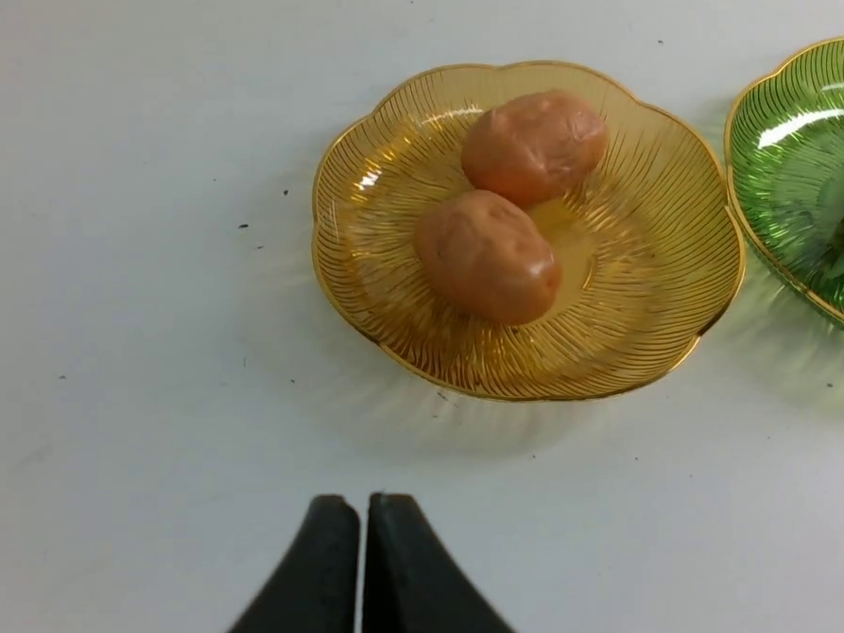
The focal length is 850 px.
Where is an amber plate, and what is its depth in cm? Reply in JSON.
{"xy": [642, 353], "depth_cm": 47.3}
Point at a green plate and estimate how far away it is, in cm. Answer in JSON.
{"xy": [783, 184], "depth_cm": 54.7}
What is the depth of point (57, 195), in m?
0.569
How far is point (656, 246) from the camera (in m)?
0.513
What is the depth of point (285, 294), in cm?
52.4
